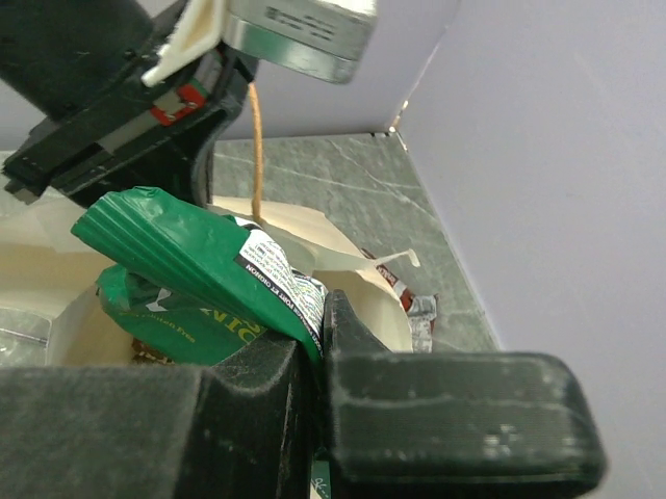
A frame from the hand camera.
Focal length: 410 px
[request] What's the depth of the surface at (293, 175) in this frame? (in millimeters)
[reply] Its depth is about 634 mm.
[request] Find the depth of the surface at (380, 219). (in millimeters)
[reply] 646 mm or so.
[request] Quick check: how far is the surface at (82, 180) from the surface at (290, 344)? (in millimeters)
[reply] Straight line: 135 mm.
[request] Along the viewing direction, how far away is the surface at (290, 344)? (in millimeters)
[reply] I'd say 92 mm.
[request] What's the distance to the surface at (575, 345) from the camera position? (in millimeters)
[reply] 498 mm from the camera.
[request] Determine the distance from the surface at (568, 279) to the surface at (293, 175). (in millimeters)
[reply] It comes to 405 mm.
